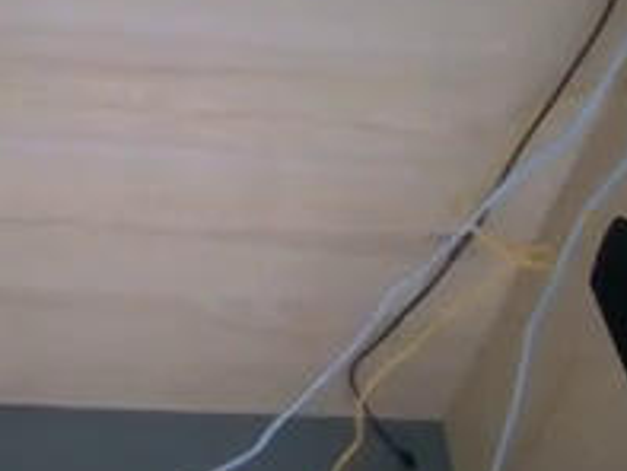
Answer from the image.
Operator: Distance between the point at (316, 39) and the point at (116, 189) please
Give it in inches. Digits only.
Robot: 9.9
Operator: What depth would a depth sensor at the camera report for the point at (36, 288)? Give it in inches. Digits only.
Robot: 45.2
Operator: Taking depth into account, what's the distance between the point at (71, 157) and the point at (36, 288)? Give it in inches. Digits only.
Robot: 7.5
